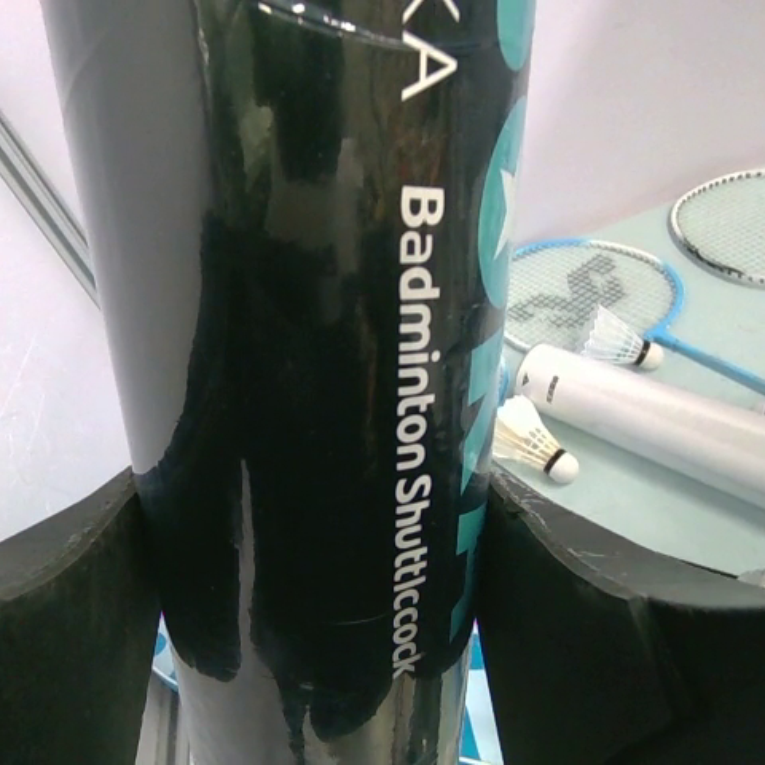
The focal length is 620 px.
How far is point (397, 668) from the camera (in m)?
0.107
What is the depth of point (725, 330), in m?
0.608
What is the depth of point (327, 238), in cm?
7.4
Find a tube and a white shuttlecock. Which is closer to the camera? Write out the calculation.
Tube: at (295, 168), depth ≈ 7.1 cm
White shuttlecock: at (609, 341), depth ≈ 59.2 cm
Comparison: 7.1 < 59.2
Closer: tube
